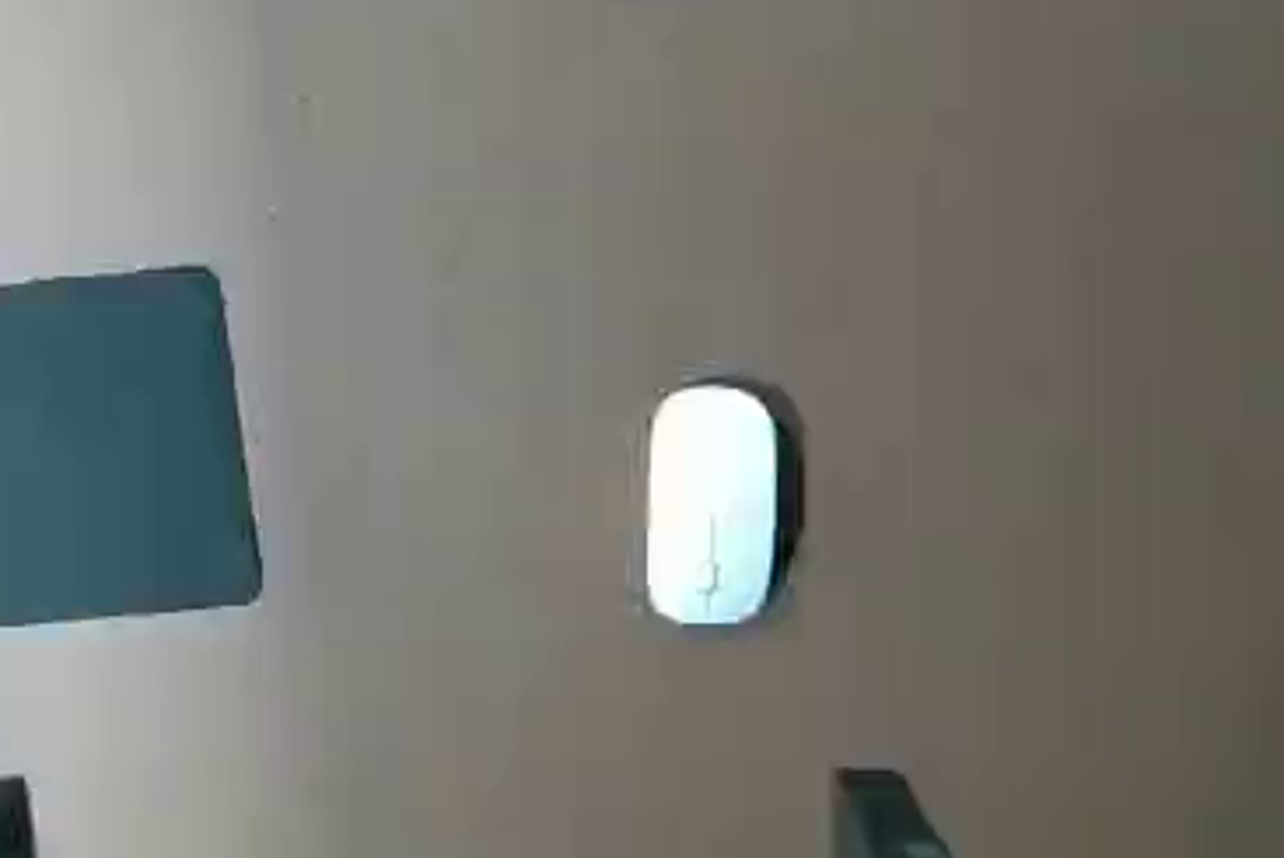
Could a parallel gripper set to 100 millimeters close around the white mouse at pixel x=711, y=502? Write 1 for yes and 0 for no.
1
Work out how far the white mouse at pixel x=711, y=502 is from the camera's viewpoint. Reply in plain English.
Relative to the camera, the white mouse at pixel x=711, y=502 sits at a depth of 61.3 centimeters.
